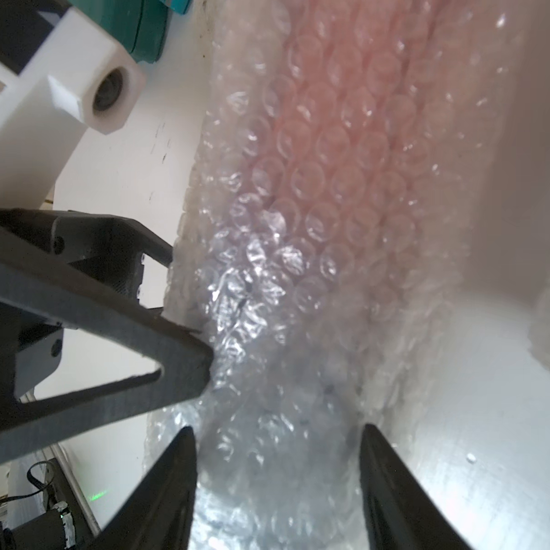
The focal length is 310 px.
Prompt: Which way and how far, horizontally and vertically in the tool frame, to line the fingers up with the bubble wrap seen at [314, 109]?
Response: right by 10 millimeters, up by 87 millimeters

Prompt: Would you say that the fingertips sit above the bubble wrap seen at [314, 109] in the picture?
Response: no

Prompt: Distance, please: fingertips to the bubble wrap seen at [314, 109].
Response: 91 millimeters

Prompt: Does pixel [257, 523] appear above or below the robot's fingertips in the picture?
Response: below

